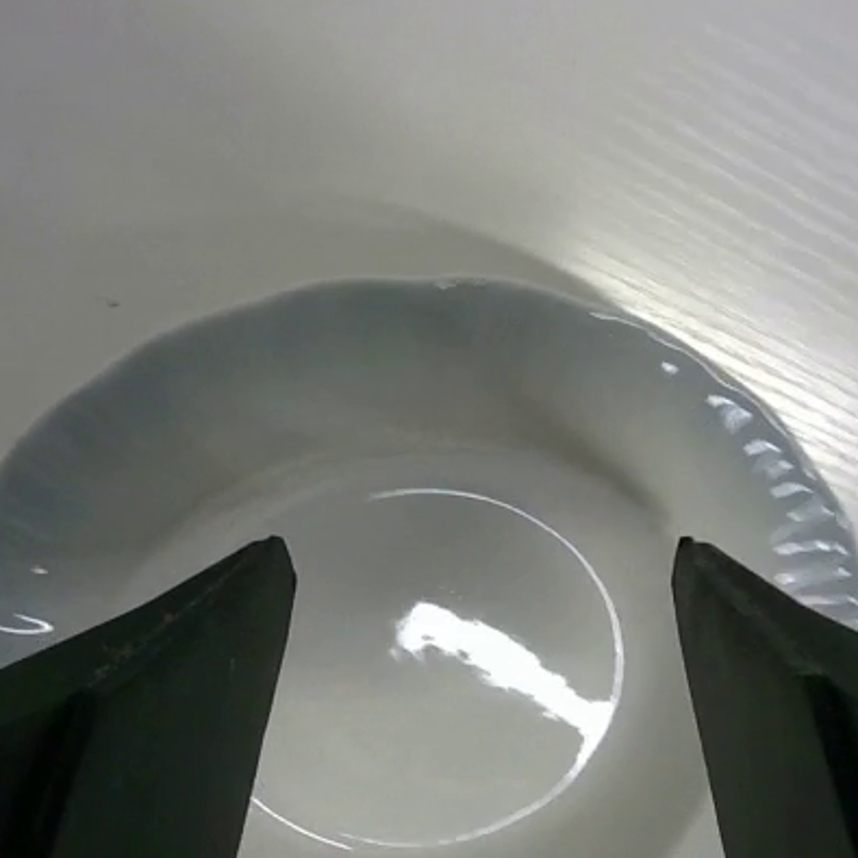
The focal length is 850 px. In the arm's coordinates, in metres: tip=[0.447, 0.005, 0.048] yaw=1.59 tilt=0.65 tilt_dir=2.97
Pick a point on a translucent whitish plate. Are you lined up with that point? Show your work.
Translucent whitish plate: pixel (481, 461)
Going straight down, the gripper lands at: (461, 503)
Gap right in the image ≈ 0.004 m
Gap up in the image ≈ 0.009 m
Image right, in the arm's axes = (cos(yaw), sin(yaw)) = (cos(1.59), sin(1.59)) = (-0.019, 1.000)
Image up, in the arm's axes = (-sin(yaw), cos(yaw)) = (-1.000, -0.019)
Move = gap right × image right + gap up × image up = 0.004 × (-0.019, 1.000) + 0.009 × (-1.000, -0.019) = (-0.009, 0.004) m
New position = tip + move = (0.447, 0.005) + (-0.009, 0.004) = (0.438, 0.009) m
Length of the move = √((-0.009)² + 0.004²) = 0.010 m
Lined up (within 0.02 m)? 0.010 < 0.02, so yes
